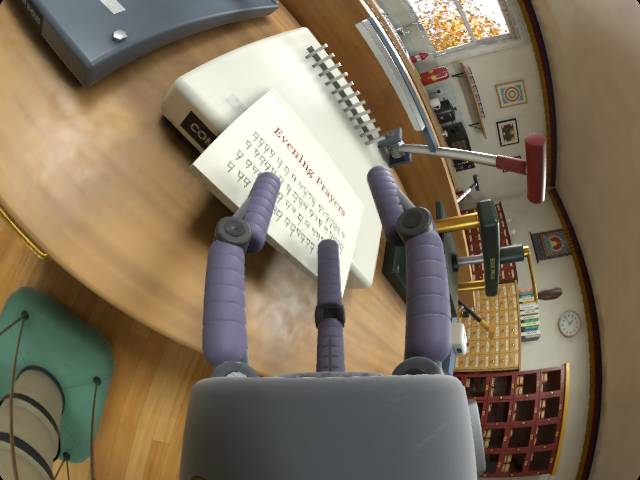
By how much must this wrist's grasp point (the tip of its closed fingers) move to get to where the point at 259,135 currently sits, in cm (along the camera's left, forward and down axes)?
(4.3, 1.6, -5.6)

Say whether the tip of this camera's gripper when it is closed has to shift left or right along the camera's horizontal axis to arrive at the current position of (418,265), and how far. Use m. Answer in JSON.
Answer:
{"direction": "right", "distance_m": 0.028}

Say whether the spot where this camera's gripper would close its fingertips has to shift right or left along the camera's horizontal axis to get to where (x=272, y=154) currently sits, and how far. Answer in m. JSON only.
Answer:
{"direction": "left", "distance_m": 0.035}

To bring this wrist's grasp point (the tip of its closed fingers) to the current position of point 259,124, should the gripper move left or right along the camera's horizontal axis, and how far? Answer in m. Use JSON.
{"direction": "left", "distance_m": 0.044}

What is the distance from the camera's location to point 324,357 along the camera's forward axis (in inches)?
4.08

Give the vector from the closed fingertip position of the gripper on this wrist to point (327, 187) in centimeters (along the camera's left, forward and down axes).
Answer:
(-0.3, 7.0, -3.1)

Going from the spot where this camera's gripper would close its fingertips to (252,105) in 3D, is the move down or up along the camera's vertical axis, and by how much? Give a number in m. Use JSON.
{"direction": "up", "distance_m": 0.079}

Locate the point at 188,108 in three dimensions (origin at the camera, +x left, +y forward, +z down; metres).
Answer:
(0.085, 0.122, -0.085)

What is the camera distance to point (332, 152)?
9.12 inches

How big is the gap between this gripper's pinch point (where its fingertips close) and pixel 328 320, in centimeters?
5.7

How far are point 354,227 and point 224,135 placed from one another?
0.473 ft

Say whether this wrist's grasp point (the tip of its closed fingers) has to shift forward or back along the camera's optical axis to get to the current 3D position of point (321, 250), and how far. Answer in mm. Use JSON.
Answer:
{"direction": "forward", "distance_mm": 21}

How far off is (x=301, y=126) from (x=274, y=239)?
0.102 meters

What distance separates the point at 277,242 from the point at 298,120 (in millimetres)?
107

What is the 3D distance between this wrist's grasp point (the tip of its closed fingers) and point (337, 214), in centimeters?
7.8

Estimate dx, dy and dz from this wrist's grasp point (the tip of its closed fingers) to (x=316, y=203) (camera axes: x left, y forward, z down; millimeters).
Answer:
(6, 55, -15)

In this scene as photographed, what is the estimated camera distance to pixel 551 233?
206.6 centimetres

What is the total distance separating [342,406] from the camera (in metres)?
0.031

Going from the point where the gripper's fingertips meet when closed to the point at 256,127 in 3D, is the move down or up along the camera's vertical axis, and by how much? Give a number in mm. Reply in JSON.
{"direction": "up", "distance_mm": 62}

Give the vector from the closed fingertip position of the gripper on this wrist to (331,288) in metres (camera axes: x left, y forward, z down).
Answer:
(-0.003, 0.000, 0.040)
